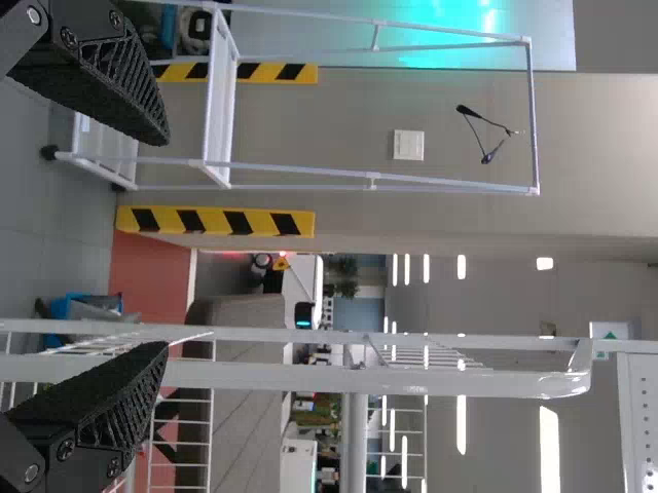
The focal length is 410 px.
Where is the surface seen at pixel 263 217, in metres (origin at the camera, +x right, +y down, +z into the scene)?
(-0.252, -0.099, 1.583)

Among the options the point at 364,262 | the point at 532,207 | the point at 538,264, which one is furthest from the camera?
the point at 364,262

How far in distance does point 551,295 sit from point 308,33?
100.41 inches

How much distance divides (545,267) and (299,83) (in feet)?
8.161

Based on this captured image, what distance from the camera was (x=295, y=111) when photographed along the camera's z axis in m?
1.647

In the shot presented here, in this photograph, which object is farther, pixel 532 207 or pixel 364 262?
pixel 364 262

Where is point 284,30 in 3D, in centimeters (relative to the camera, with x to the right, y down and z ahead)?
(-18.8, -91.0, 171.8)

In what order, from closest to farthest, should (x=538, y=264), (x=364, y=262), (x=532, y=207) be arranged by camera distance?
(x=532, y=207)
(x=538, y=264)
(x=364, y=262)

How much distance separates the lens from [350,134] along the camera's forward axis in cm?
161.7

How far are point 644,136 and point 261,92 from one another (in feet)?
4.993

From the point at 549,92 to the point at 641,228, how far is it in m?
0.628

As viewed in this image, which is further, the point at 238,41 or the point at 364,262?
the point at 364,262

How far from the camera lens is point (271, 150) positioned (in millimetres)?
1630

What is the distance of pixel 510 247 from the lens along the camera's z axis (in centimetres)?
182.4

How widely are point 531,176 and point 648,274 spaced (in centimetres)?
109.9

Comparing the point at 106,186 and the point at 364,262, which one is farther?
the point at 364,262

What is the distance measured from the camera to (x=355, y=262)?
13456 mm

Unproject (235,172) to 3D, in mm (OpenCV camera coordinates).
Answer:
(-370, -283, 1621)

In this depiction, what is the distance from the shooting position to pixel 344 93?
64.82 inches

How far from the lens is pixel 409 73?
5.399 feet

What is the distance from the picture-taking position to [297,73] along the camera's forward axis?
167.4 centimetres

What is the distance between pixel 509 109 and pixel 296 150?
0.864 m

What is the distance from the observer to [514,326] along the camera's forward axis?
368.5 cm
